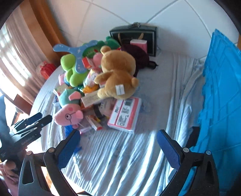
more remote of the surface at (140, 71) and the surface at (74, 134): the surface at (140, 71)
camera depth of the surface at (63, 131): 0.31 m
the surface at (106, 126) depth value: 0.30 m
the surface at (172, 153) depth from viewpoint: 0.06 m
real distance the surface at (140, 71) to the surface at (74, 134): 0.37 m
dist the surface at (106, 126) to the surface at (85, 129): 0.07 m
